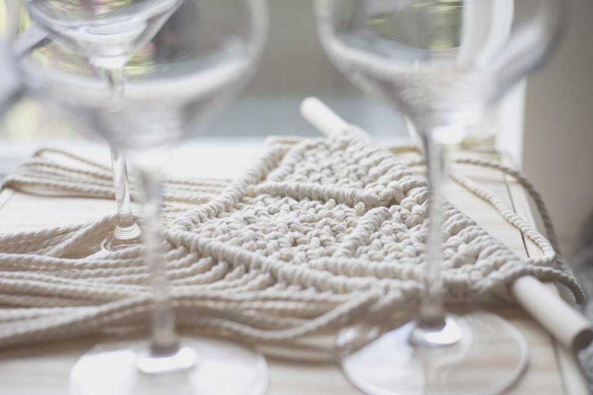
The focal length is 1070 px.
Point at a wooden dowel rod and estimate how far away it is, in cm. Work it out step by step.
Location: (322, 116)
Edges: (301, 102), (341, 130)
Size in pixels = sqrt((341 - 301)**2 + (130 - 102)**2) = 49 px
True size ~ 3.4 cm
Distance = focal length * true size / size in pixels = 1070 * 3.4 / 49 = 74.2 cm
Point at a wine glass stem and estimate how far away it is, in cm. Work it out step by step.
Location: (434, 239)
Edges: (430, 131), (430, 330)
Size in pixels = 330 - 131 = 199 px
True size ~ 9.3 cm
Distance = focal length * true size / size in pixels = 1070 * 9.3 / 199 = 50.0 cm
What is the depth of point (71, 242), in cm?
57.5
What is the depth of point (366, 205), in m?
0.589
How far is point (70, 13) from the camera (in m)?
0.554
